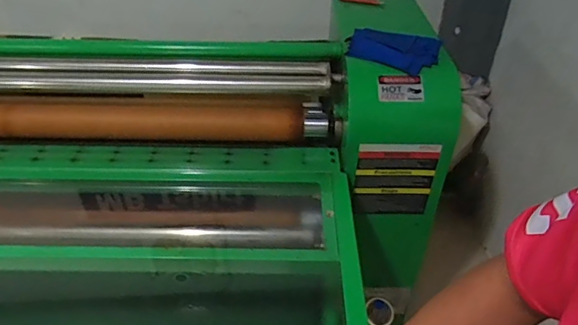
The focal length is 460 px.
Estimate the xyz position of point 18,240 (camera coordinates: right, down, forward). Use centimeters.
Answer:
(-73.9, 21.3, 127.3)

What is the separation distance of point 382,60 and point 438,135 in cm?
23.0

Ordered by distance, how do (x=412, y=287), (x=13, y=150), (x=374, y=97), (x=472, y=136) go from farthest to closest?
(x=472, y=136) > (x=412, y=287) > (x=13, y=150) > (x=374, y=97)

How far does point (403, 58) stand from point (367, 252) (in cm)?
57.8

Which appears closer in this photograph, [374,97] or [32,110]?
[374,97]

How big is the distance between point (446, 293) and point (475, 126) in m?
1.50

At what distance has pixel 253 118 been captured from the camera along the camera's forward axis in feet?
4.03

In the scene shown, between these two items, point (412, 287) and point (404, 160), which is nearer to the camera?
point (404, 160)

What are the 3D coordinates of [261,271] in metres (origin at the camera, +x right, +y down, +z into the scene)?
(-0.060, 0.234, 1.004)

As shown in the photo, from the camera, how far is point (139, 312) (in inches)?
73.97

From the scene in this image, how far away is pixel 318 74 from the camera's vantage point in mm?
1210

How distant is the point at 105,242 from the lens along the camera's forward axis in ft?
4.16

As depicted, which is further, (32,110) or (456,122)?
(32,110)

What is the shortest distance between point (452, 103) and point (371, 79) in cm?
20.7

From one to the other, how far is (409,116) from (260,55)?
0.44 m

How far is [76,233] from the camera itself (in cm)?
125.5

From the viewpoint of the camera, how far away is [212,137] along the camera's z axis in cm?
131.0

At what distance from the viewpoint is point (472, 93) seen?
2.02m

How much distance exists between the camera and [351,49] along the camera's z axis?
3.817 ft

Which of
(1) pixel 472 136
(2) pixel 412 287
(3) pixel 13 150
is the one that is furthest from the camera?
(1) pixel 472 136

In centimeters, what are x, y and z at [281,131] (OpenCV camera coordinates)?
(-2.1, -8.2, 123.8)

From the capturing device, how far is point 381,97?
3.617ft

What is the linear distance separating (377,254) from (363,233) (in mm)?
106
